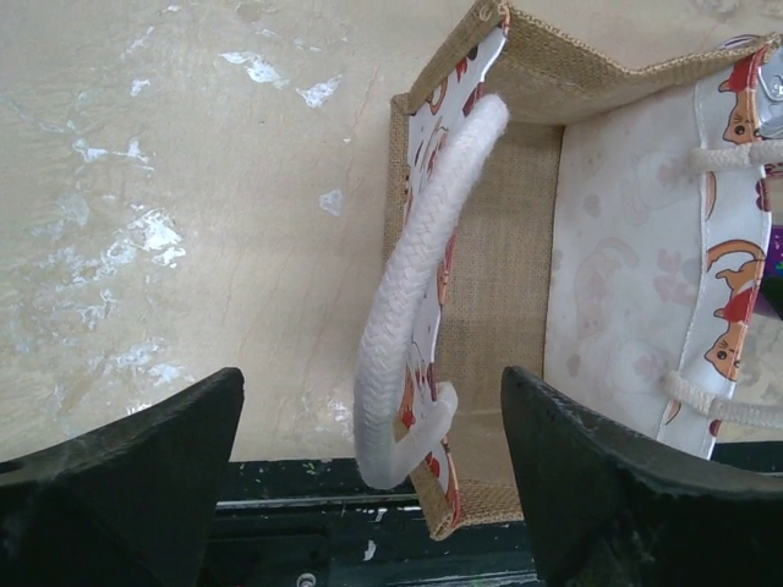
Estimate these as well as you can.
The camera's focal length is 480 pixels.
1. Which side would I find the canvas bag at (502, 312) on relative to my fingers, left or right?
right
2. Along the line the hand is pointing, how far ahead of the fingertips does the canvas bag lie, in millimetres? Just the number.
146
